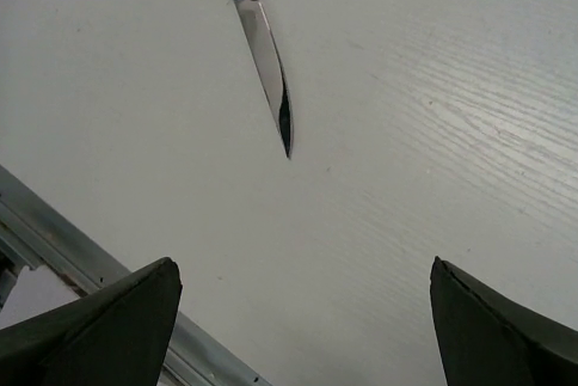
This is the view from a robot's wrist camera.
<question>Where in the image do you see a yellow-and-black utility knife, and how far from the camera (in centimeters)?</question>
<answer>No yellow-and-black utility knife in view.</answer>
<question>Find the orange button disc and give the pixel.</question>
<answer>Not in the image.</answer>
